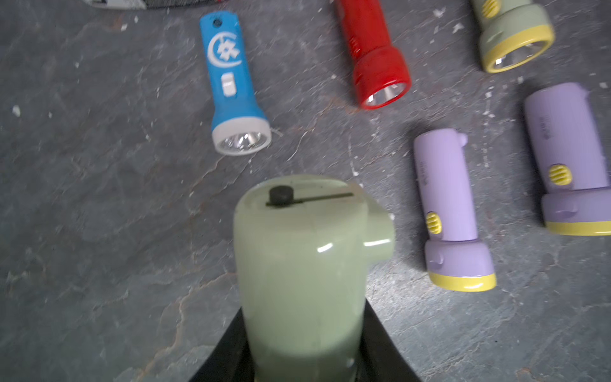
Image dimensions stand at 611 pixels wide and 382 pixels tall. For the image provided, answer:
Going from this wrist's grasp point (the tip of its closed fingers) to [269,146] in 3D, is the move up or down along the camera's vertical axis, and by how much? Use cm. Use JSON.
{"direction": "up", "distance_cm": 8.3}

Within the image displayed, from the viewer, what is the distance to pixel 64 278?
0.198m

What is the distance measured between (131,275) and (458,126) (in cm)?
34.1

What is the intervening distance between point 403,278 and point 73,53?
0.387m

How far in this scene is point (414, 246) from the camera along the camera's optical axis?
201 millimetres

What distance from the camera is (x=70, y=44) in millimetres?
217

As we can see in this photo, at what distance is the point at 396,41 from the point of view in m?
0.219

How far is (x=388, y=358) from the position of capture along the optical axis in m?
0.064

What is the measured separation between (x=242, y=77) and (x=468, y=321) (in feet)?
0.944

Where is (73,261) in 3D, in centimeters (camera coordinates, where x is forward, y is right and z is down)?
(19.9, -21.6, 7.0)

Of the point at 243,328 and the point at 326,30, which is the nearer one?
the point at 243,328

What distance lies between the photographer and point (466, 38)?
0.221 metres

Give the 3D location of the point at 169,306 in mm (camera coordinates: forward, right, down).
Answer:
(196, -125, 107)

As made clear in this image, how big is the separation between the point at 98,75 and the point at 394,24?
306 mm

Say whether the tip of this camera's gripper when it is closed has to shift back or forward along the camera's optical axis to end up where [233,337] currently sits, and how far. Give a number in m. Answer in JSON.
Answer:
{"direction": "back", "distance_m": 0.021}

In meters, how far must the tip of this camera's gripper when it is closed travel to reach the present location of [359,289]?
0.042

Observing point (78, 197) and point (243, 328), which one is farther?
point (78, 197)

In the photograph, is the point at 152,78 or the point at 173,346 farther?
the point at 152,78

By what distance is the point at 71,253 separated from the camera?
0.656ft

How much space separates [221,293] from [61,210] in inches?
6.71

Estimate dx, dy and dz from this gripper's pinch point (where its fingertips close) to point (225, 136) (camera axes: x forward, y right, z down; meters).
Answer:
(0.073, -0.063, -0.084)

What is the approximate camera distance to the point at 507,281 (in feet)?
0.653

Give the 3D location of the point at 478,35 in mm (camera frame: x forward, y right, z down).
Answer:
(221, 180, -142)

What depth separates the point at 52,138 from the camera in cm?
20.9

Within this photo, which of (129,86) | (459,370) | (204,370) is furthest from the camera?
(129,86)

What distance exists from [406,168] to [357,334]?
17.2 centimetres

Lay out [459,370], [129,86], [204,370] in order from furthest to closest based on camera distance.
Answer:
1. [129,86]
2. [459,370]
3. [204,370]
